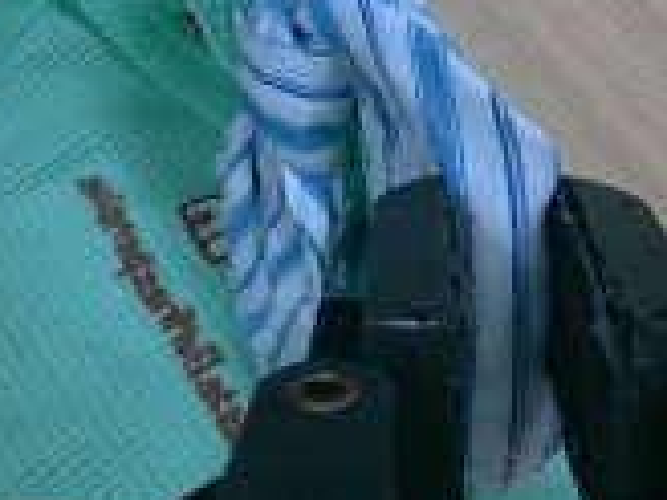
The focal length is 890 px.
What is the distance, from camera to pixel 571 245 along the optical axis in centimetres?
8.6

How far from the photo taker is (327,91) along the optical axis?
0.100m

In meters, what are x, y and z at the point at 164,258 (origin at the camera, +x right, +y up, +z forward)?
(-0.035, -0.001, 0.192)

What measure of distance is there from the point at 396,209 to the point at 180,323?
0.107m

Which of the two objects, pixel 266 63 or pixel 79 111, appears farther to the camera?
pixel 79 111

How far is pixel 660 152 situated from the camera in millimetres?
206

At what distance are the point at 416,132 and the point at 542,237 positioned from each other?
0.056 feet

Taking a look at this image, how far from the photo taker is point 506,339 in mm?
92

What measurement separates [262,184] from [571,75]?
12.3 centimetres

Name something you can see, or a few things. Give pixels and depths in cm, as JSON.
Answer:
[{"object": "striped strip", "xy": [319, 54], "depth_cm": 9.8}]

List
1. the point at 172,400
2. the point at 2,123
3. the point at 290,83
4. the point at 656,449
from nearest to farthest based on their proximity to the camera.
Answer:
the point at 656,449 → the point at 290,83 → the point at 172,400 → the point at 2,123

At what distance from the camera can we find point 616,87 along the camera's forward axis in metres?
0.212

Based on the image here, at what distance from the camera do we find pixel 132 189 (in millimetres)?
196

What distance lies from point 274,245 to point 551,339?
4.0 centimetres

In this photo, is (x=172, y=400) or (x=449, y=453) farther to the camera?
(x=172, y=400)

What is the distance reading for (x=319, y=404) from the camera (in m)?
0.069

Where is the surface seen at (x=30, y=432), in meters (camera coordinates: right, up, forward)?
(-0.058, -0.035, 0.180)

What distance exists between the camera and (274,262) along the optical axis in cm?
11.7
